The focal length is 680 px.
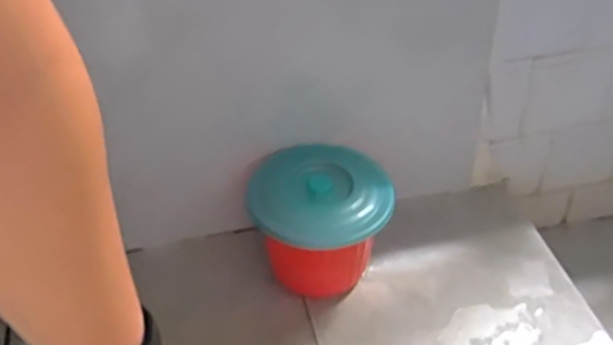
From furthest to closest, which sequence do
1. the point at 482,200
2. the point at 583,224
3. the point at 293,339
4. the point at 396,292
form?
the point at 583,224, the point at 482,200, the point at 396,292, the point at 293,339

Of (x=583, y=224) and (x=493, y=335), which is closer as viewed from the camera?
(x=493, y=335)

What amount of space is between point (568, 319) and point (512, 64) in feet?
1.26

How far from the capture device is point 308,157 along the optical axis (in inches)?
39.82

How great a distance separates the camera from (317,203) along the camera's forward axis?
94.9 centimetres

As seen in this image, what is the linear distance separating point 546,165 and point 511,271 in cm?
23.2

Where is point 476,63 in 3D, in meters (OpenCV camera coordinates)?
(0.267, -0.171, 1.068)

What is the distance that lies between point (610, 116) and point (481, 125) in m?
0.30

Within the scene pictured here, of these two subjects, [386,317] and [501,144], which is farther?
[501,144]

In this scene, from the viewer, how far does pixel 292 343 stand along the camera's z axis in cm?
94.5

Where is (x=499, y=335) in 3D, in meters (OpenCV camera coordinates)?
(0.273, 0.230, 0.956)

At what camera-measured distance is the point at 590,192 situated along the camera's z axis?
1224 mm

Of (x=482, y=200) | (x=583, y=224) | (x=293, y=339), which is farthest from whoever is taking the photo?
(x=583, y=224)

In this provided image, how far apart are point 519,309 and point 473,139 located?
0.30m

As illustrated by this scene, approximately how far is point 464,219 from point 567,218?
0.27 meters

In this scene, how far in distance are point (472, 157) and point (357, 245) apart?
0.34 metres

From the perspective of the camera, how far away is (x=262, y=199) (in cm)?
93.0

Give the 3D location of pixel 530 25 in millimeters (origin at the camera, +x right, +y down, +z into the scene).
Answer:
(328, -215, 998)

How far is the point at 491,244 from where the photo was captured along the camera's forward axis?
43.43 inches

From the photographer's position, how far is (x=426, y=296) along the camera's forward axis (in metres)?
1.04

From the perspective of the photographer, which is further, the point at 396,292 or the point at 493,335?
the point at 396,292

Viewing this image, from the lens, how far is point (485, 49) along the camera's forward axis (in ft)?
3.46

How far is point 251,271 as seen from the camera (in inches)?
40.84
